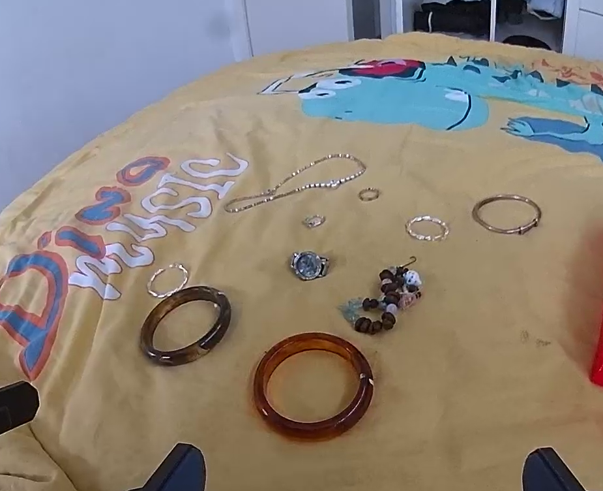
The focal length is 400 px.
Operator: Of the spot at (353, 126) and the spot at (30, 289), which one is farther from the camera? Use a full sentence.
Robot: When the spot at (30, 289) and the spot at (353, 126) are compared by camera distance, the farther is the spot at (353, 126).
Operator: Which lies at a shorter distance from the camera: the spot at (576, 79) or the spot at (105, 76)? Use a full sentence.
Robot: Of the spot at (576, 79) and the spot at (105, 76), the one in front from the camera's view is the spot at (576, 79).
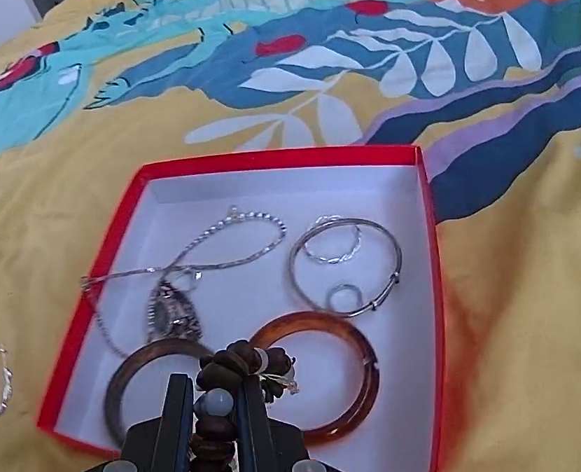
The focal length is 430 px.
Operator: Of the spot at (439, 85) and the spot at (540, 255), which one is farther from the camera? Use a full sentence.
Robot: When the spot at (540, 255) and the spot at (439, 85) are compared by camera distance, the farther is the spot at (439, 85).
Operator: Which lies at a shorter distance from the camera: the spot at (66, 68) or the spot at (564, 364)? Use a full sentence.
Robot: Of the spot at (66, 68) and the spot at (564, 364), the one in front from the camera's view is the spot at (564, 364).
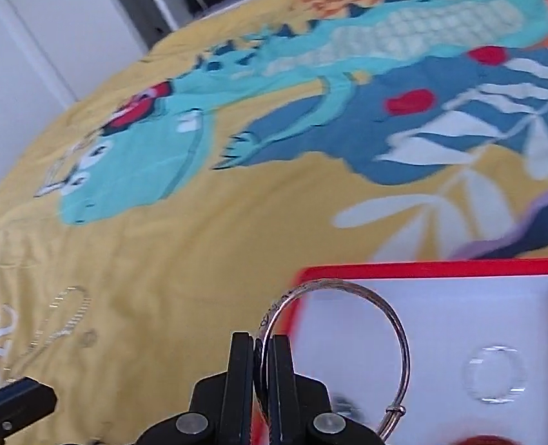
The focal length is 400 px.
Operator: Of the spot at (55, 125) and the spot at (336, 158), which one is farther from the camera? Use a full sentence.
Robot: When the spot at (336, 158) and the spot at (55, 125) are compared by camera distance, the farther is the spot at (55, 125).
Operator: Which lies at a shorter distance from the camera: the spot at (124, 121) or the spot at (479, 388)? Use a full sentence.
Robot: Of the spot at (124, 121) and the spot at (479, 388), the one in front from the camera's view is the spot at (479, 388).
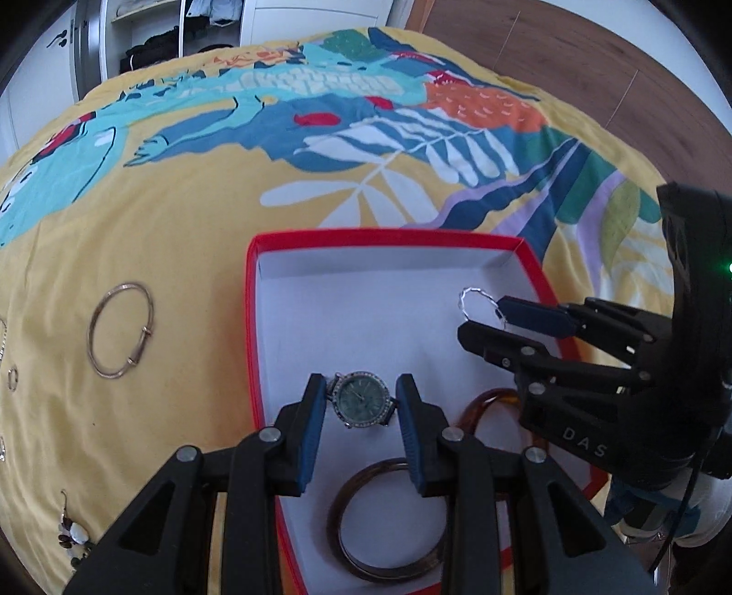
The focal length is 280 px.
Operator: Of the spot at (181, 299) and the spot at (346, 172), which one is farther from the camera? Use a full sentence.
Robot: When the spot at (346, 172) and the spot at (181, 299) are compared by camera distance, the farther is the spot at (346, 172).
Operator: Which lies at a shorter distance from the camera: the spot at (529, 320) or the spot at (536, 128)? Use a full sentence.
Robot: Of the spot at (529, 320) and the spot at (536, 128), the one in front from the camera's view is the spot at (529, 320).
